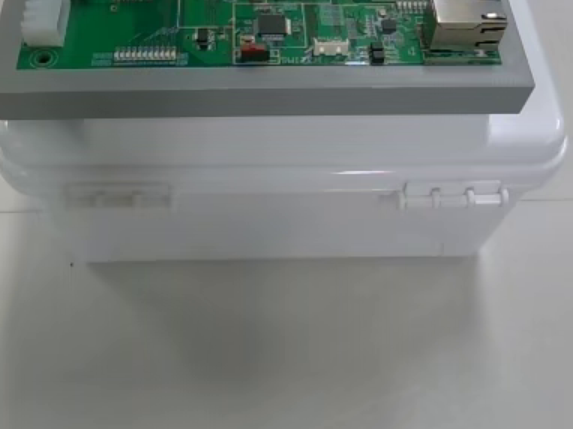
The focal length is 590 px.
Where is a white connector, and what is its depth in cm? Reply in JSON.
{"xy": [45, 15], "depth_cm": 19.7}
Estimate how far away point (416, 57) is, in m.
0.212
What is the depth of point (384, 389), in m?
0.318
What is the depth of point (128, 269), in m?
0.343
